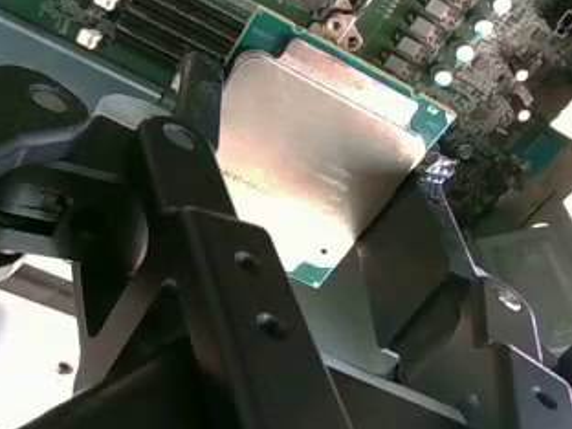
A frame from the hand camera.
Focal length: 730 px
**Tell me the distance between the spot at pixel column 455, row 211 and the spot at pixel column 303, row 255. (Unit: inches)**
Approx. 9.5 in.

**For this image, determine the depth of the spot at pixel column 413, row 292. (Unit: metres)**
Approx. 0.137 m.

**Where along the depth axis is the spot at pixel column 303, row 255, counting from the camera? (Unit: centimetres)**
Approx. 16.7 cm.

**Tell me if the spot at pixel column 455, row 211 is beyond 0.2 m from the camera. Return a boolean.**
True

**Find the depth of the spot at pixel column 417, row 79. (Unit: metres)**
Approx. 0.346 m.

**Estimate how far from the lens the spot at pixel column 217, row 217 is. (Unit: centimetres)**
Approx. 9.4 cm.

